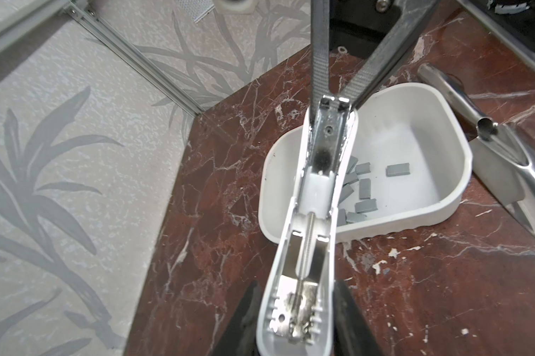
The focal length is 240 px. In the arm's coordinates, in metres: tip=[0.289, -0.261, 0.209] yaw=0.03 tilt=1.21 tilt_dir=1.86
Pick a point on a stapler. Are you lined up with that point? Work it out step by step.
Stapler: at (291, 347)
Going straight down, the gripper lands at: (296, 295)
Error right in the picture: about 0.005 m (measured parallel to the ground, though from here the point appears left of the landing spot)
Error up in the picture: about -0.015 m
Picture right, in the arm's axes = (cos(yaw), sin(yaw)) = (cos(0.03), sin(0.03)) = (1.000, 0.030)
Picture up, in the arm's axes = (-sin(yaw), cos(yaw)) = (-0.030, 1.000)
Move = error right * picture right + error up * picture up = 0.005 * (1.000, 0.030) + (-0.015) * (-0.030, 1.000) = (0.005, -0.015) m
New position = tip + move = (0.289, -0.261) + (0.005, -0.015) = (0.294, -0.276) m
Length of the move = sqrt(0.005^2 + (-0.015)^2) = 0.016 m
Lined up (within 0.02 m)? 0.016 < 0.02, so yes
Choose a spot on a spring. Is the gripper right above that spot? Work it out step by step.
Spring: at (307, 241)
Going straight down, the gripper lands at: (296, 295)
Error right in the picture: about 0.009 m
Error up in the picture: about 0.018 m
Picture right, in the arm's axes = (cos(yaw), sin(yaw)) = (cos(0.03), sin(0.03)) = (1.000, 0.030)
Picture up, in the arm's axes = (-sin(yaw), cos(yaw)) = (-0.030, 1.000)
Move = error right * picture right + error up * picture up = 0.009 * (1.000, 0.030) + 0.018 * (-0.030, 1.000) = (0.008, 0.018) m
New position = tip + move = (0.289, -0.261) + (0.008, 0.018) = (0.297, -0.243) m
Length of the move = sqrt(0.008^2 + 0.018^2) = 0.01970 m
Lined up (within 0.02 m)? 0.01970 < 0.02, so yes
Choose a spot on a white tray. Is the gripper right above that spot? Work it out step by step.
White tray: at (452, 152)
Going straight down, the gripper lands at: (296, 295)
Error right in the picture: about 0.089 m
Error up in the picture: about 0.137 m
Picture right, in the arm's axes = (cos(yaw), sin(yaw)) = (cos(0.03), sin(0.03)) = (1.000, 0.030)
Picture up, in the arm's axes = (-sin(yaw), cos(yaw)) = (-0.030, 1.000)
Move = error right * picture right + error up * picture up = 0.089 * (1.000, 0.030) + 0.137 * (-0.030, 1.000) = (0.085, 0.140) m
New position = tip + move = (0.289, -0.261) + (0.085, 0.140) = (0.374, -0.121) m
Length of the move = sqrt(0.085^2 + 0.140^2) = 0.164 m
Lined up (within 0.02 m)? 0.164 >= 0.02, so no
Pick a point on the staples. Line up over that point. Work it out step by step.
Staples: at (364, 188)
Going straight down, the gripper lands at: (296, 295)
Error right in the picture: about -0.017 m (measured parallel to the ground, though from here the point appears right of the landing spot)
Error up in the picture: about 0.150 m
Picture right, in the arm's axes = (cos(yaw), sin(yaw)) = (cos(0.03), sin(0.03)) = (1.000, 0.030)
Picture up, in the arm's axes = (-sin(yaw), cos(yaw)) = (-0.030, 1.000)
Move = error right * picture right + error up * picture up = -0.017 * (1.000, 0.030) + 0.150 * (-0.030, 1.000) = (-0.022, 0.149) m
New position = tip + move = (0.289, -0.261) + (-0.022, 0.149) = (0.267, -0.112) m
Length of the move = sqrt((-0.022)^2 + 0.149^2) = 0.151 m
Lined up before the move (within 0.02 m)? 0.151 >= 0.02, so no
